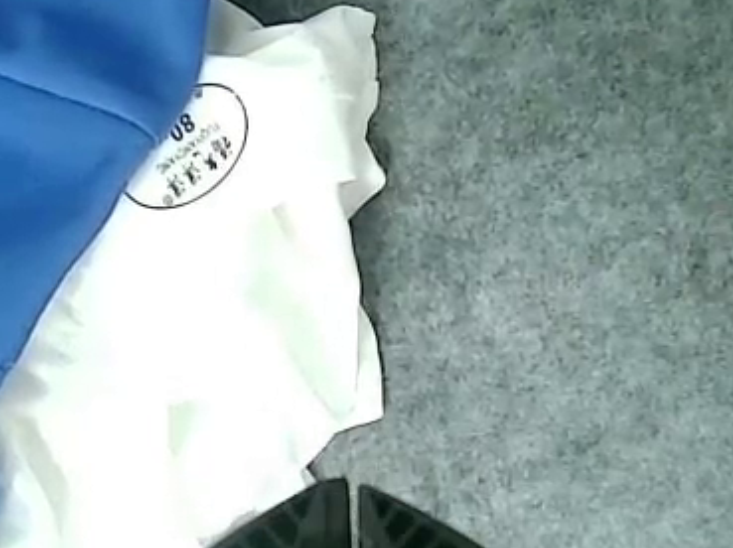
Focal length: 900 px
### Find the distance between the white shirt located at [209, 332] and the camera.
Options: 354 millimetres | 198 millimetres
198 millimetres

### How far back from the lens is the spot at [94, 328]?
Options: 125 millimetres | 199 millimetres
199 millimetres

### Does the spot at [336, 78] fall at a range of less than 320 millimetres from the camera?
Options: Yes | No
Yes

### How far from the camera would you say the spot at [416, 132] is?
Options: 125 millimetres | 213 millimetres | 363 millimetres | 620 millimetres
213 millimetres

